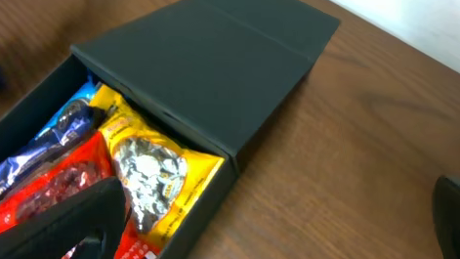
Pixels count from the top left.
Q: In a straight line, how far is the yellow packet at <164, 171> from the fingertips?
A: 21.9 centimetres in a straight line.
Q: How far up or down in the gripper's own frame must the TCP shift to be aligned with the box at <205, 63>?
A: Go 5.0 centimetres down.
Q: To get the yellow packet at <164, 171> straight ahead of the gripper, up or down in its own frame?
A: It's down in the gripper's frame.
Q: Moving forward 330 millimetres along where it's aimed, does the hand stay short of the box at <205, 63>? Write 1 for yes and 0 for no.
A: 0
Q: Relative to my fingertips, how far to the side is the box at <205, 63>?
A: 7.6 centimetres left.
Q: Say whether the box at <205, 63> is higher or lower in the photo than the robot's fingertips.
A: In the photo, the box at <205, 63> appears higher than the robot's fingertips.
